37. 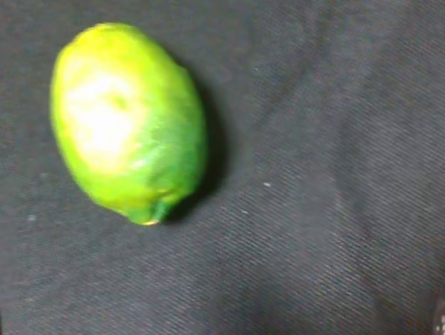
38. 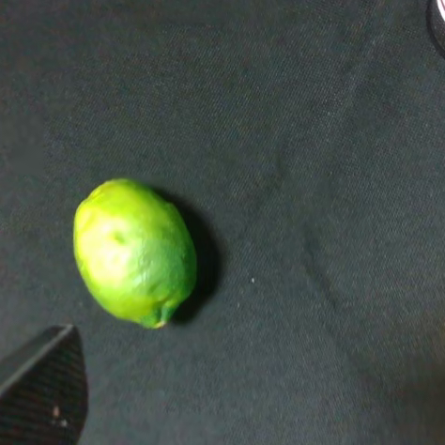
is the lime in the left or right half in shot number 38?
left
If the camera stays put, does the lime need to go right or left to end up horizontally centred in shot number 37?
right
